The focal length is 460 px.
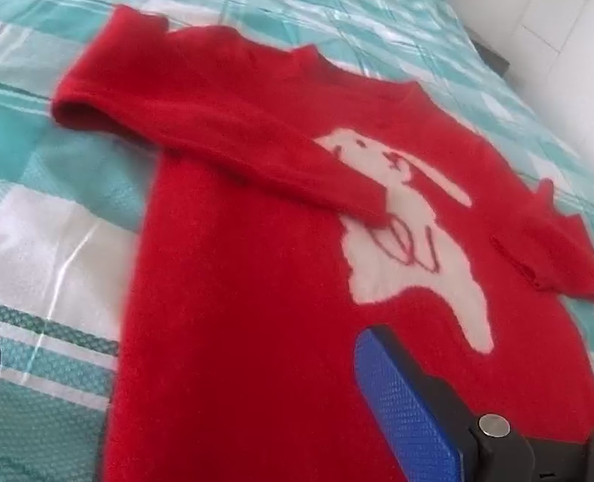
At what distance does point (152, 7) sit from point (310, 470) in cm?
41.6

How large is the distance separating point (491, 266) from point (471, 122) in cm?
30.2

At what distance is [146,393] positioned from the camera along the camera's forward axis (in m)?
0.148

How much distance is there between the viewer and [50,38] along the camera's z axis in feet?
0.953

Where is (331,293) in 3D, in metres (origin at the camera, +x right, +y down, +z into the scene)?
(0.018, 0.026, 0.232)

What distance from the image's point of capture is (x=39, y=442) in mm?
122

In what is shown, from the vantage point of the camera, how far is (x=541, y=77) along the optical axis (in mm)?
1676

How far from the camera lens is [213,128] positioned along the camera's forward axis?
11.03 inches

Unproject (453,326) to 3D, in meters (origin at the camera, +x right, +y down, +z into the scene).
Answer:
(0.092, 0.049, 0.255)

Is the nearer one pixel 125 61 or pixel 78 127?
pixel 78 127

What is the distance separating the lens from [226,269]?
0.209m

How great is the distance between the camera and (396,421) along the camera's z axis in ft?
0.324

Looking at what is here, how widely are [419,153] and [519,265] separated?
0.136 metres

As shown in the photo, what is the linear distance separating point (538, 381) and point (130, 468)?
24.6cm

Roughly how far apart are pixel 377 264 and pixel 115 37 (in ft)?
0.739

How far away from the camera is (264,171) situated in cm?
27.1

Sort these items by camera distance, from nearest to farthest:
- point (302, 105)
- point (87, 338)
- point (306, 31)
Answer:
point (87, 338)
point (302, 105)
point (306, 31)

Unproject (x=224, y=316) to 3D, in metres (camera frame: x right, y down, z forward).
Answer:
(-0.029, 0.031, 0.189)

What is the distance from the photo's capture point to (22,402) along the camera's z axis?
130 mm

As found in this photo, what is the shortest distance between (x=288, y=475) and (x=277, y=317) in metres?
0.073

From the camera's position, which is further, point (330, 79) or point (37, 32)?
point (330, 79)

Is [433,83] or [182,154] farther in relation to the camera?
[433,83]

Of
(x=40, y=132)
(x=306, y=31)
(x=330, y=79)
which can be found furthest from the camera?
(x=306, y=31)
